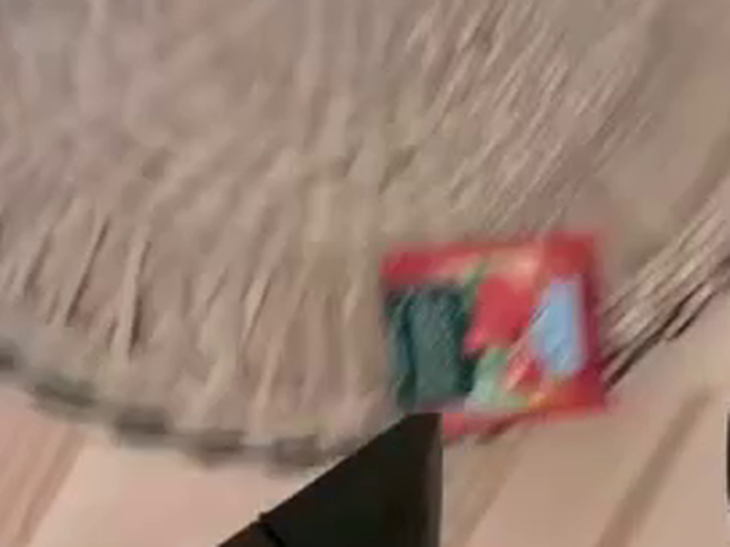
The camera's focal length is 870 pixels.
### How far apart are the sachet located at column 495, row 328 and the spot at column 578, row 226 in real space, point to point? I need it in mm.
48

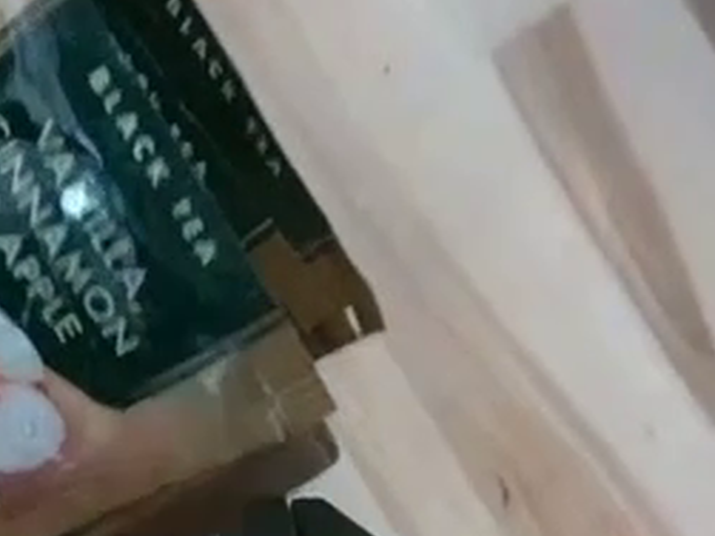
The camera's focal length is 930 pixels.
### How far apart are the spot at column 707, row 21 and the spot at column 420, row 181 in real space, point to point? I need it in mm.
66

